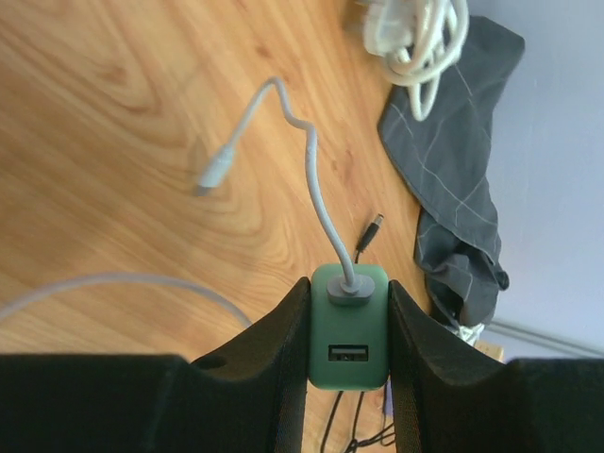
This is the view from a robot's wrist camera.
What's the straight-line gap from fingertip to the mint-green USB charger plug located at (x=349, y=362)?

Approx. 3.7 cm

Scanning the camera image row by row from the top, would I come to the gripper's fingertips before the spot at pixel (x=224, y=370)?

Yes

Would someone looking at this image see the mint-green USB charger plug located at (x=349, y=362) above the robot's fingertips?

No

